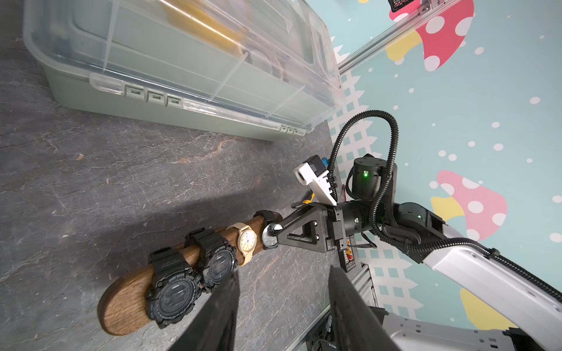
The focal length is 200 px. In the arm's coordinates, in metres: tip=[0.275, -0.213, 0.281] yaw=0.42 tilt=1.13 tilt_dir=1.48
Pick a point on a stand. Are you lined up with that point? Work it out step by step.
Stand: at (122, 300)
Where the gripper would land if lowered vertically: (165, 275)
Offset right in the image ~ -0.029 m
Offset up in the image ~ -0.020 m
Image right, in the arm's axes = (cos(yaw), sin(yaw)) = (cos(0.42), sin(0.42)) = (0.913, 0.408)
Image up, in the arm's axes = (-sin(yaw), cos(yaw)) = (-0.408, 0.913)
Move = offset right * image right + offset up * image up = -0.029 * (0.913, 0.408) + (-0.020) * (-0.408, 0.913) = (-0.018, -0.030) m
New position = tip + move = (0.275, -0.213) + (-0.018, -0.030) = (0.257, -0.243) m
Length of the move = sqrt((-0.018)**2 + (-0.030)**2) = 0.035 m
Lined up (within 0.02 m)? 0.035 >= 0.02, so no
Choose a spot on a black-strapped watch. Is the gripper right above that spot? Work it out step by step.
Black-strapped watch: at (267, 240)
Where the gripper would land if lowered vertically: (165, 275)
Offset right in the image ~ 0.143 m
Offset up in the image ~ 0.045 m
Image right, in the arm's axes = (cos(yaw), sin(yaw)) = (cos(0.42), sin(0.42)) = (0.913, 0.408)
Image up, in the arm's axes = (-sin(yaw), cos(yaw)) = (-0.408, 0.913)
Move = offset right * image right + offset up * image up = 0.143 * (0.913, 0.408) + 0.045 * (-0.408, 0.913) = (0.112, 0.099) m
New position = tip + move = (0.275, -0.213) + (0.112, 0.099) = (0.387, -0.114) m
Length of the move = sqrt(0.112**2 + 0.099**2) = 0.149 m
Lined up (within 0.02 m)? 0.149 >= 0.02, so no
